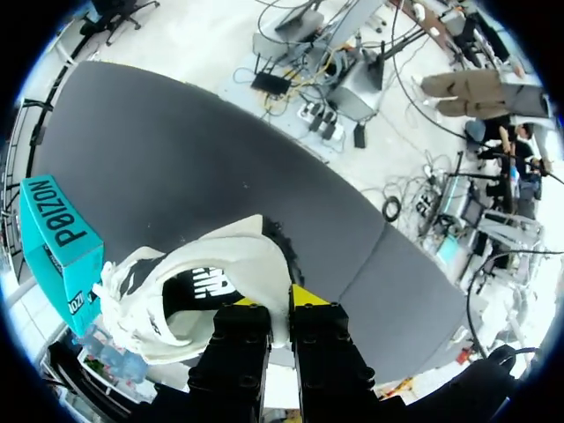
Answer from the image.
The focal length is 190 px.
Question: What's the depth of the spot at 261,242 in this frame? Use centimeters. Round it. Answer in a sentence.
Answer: The spot at 261,242 lies at roughly 11 centimeters from the camera.

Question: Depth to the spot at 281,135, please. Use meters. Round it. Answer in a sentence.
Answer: The estimated depth of the spot at 281,135 from the camera is 0.32 meters.

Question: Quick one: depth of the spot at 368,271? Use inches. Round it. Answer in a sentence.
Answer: Looking through the camera, the spot at 368,271 is about 16 inches away.

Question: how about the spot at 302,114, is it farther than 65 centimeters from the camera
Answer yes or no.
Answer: Yes.

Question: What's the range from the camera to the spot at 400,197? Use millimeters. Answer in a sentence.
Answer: From where the picture was taken, the spot at 400,197 is about 1231 millimeters away.

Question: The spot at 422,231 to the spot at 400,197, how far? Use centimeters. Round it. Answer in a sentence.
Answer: The segment joining the spot at 422,231 and the spot at 400,197 has a length of 44 centimeters.

